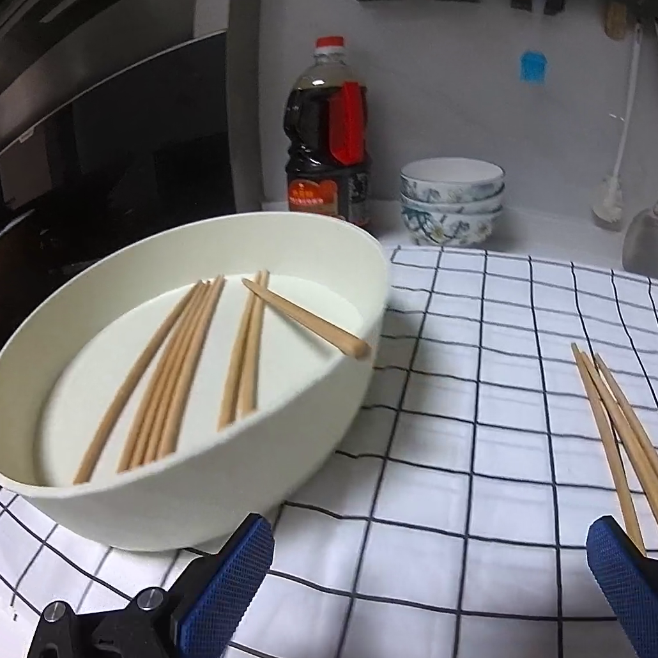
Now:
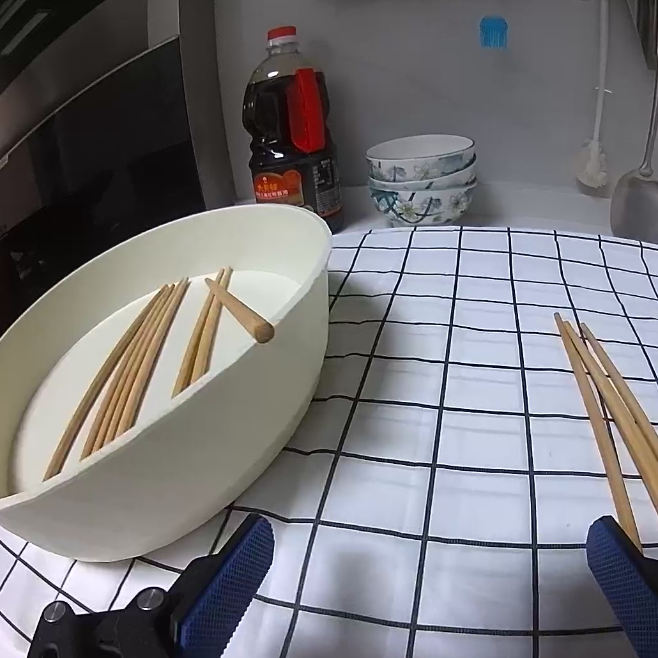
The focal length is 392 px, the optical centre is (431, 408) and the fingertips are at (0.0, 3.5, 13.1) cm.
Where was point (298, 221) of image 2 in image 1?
[348, 236]
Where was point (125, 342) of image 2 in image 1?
[162, 334]
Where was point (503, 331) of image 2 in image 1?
[526, 356]
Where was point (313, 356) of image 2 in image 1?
[367, 369]
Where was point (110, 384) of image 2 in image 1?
[151, 376]
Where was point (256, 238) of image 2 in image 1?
[299, 246]
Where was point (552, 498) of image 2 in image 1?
[572, 507]
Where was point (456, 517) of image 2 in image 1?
[492, 519]
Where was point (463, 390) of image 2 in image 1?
[493, 408]
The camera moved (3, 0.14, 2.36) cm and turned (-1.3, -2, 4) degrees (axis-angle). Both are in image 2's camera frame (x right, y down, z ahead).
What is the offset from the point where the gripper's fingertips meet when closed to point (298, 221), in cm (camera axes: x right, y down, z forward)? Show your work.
In image 1: (348, 236)
Lens distortion: too large to triangulate
Estimated depth ≈ 22.9 cm
Right of the camera ≈ -8.8 cm
Down from the camera ≈ -12.4 cm
From the fingertips = (right, down, depth) − fingertips = (-8.8, -12.4, 22.9) − (0.0, 3.5, 13.1) = (-8.8, -15.9, 9.8) cm
If I closed now, would that point be between the fingertips? no
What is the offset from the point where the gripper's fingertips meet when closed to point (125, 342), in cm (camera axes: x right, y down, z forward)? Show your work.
In image 1: (162, 334)
Lens distortion: too large to triangulate
Estimated depth ≈ 22.0 cm
Right of the camera ≈ -22.4 cm
Down from the camera ≈ -4.8 cm
From the fingertips = (right, down, depth) − fingertips = (-22.4, -4.8, 22.0) − (0.0, 3.5, 13.1) = (-22.4, -8.3, 8.9) cm
If I closed now, would that point be between the fingertips? no
